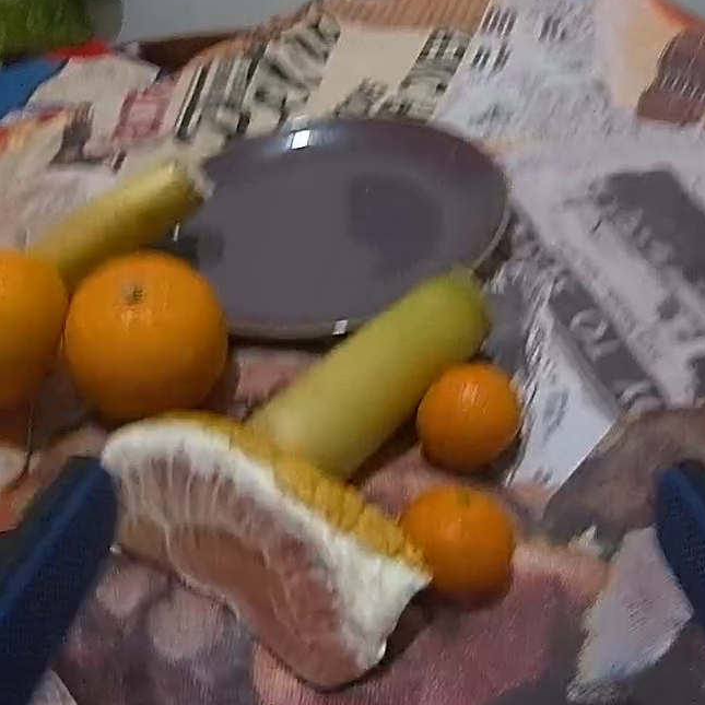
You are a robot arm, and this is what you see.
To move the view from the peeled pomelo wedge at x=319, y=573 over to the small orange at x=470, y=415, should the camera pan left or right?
Right.
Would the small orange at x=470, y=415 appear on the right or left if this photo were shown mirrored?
Left.
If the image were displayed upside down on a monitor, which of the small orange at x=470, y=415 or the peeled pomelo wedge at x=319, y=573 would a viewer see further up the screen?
The peeled pomelo wedge.
